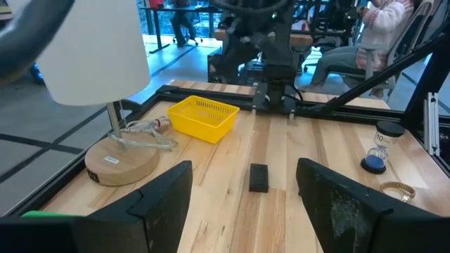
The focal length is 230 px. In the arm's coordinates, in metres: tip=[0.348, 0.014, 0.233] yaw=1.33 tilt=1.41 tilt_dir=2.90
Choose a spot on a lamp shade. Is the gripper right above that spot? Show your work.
Lamp shade: pixel (93, 65)
Spot straight below the gripper: below the image
Error right in the image ≈ -0.196 m
Error up in the image ≈ 0.231 m
Image right, in the arm's axes = (cos(yaw), sin(yaw)) = (cos(1.33), sin(1.33)) = (0.238, 0.971)
Image up, in the arm's axes = (-sin(yaw), cos(yaw)) = (-0.971, 0.238)
Move = error right × image right + error up × image up = -0.196 × (0.238, 0.971) + 0.231 × (-0.971, 0.238) = (-0.271, -0.135) m
New position = tip + move = (0.348, 0.014) + (-0.271, -0.135) = (0.077, -0.121) m
Length of the move = √((-0.271)² + (-0.135)²) = 0.303 m
Lined up (within 0.02 m)? 0.303 ≥ 0.02, so no
